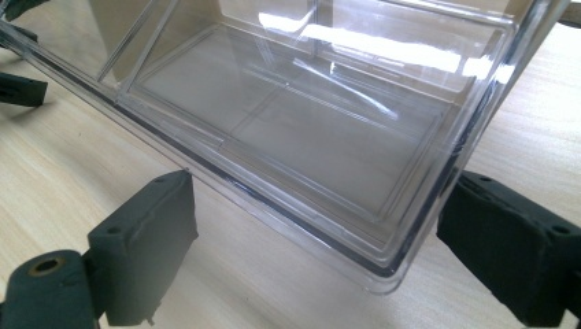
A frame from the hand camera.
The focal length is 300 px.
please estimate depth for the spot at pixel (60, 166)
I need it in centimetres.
The camera is 21.5 centimetres from the spot at pixel (60, 166).
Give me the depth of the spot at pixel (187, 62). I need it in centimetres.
The depth is 27.4 centimetres.
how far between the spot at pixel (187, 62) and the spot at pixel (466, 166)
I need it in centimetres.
approx 24.4 centimetres
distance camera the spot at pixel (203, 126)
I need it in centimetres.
It's about 22.5 centimetres away.
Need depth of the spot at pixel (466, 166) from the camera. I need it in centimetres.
That's 18.8 centimetres.
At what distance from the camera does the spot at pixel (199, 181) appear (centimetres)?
Depth: 19.7 centimetres.
